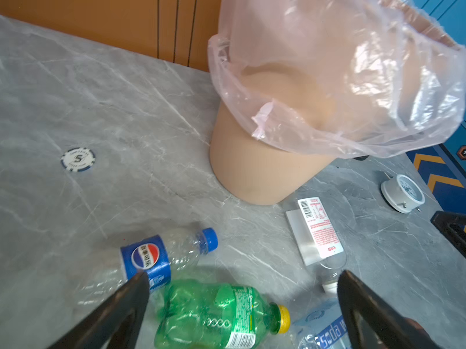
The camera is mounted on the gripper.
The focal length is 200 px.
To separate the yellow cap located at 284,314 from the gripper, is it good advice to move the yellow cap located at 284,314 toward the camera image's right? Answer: Yes.
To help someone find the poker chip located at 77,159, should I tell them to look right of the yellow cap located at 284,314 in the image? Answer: No.
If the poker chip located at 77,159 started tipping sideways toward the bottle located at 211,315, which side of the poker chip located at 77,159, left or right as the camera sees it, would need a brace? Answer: Right.
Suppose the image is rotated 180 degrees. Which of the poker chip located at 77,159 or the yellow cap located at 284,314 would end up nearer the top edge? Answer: The yellow cap.
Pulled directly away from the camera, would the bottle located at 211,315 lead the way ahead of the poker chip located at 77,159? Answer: No.
